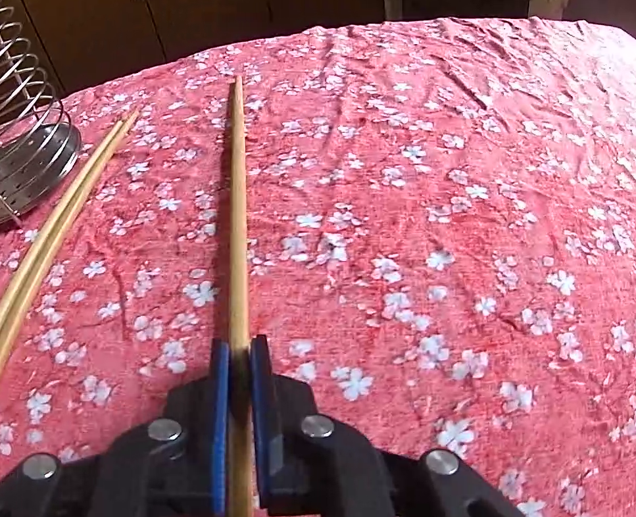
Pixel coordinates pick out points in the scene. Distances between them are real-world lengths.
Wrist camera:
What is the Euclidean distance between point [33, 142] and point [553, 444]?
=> That's roughly 30.7 cm.
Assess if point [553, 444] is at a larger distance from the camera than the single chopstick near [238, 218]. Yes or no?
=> No.
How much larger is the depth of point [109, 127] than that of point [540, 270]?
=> My estimate is 7.6 cm.
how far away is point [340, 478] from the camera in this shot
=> Point [340, 478] sits about 6.6 cm away.
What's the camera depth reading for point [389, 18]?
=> 121.4 cm, roughly.
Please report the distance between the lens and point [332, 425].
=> 8.1 cm, roughly.
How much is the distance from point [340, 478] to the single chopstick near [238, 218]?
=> Close to 11.8 cm.
